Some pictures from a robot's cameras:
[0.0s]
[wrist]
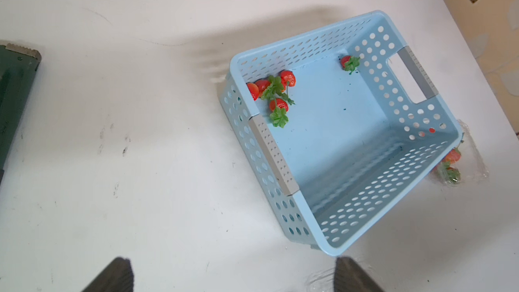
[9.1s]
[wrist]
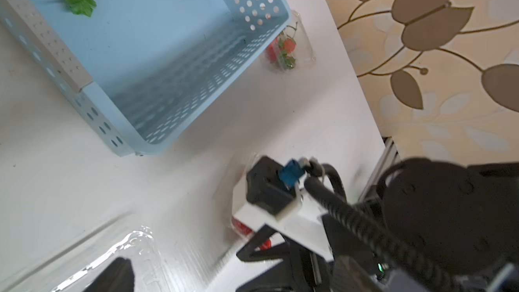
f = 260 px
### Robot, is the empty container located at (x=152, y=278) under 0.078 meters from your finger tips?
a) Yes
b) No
b

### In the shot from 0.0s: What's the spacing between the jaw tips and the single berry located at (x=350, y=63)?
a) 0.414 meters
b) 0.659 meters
a

